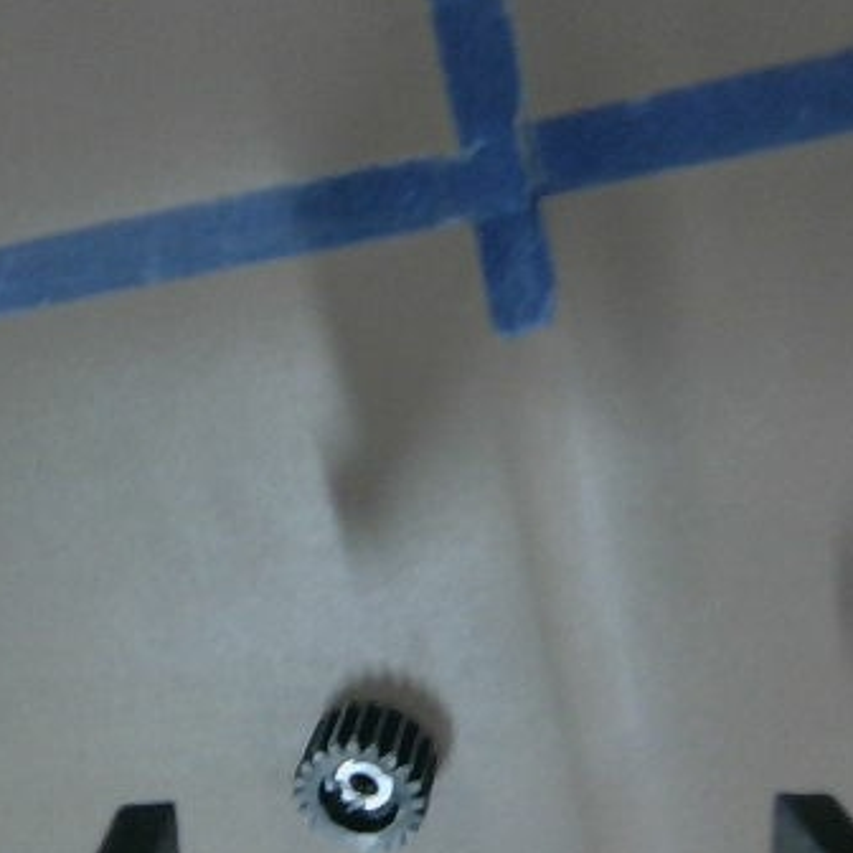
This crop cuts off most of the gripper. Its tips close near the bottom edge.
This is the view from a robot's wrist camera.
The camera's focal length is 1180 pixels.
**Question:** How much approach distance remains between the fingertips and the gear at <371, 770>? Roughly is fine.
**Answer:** 1 in

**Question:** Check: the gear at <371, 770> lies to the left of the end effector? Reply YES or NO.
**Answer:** YES

